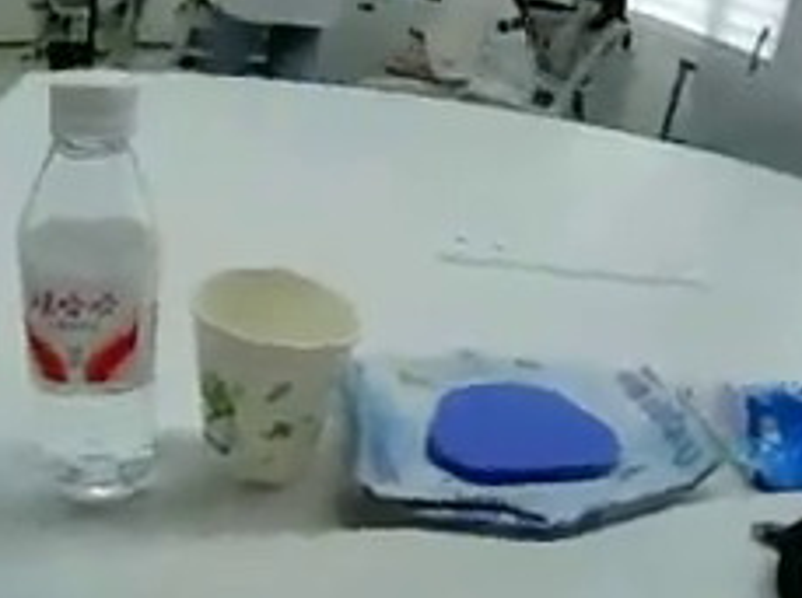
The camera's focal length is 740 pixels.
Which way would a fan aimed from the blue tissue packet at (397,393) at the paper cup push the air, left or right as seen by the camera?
left
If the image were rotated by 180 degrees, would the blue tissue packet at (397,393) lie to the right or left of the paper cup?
left
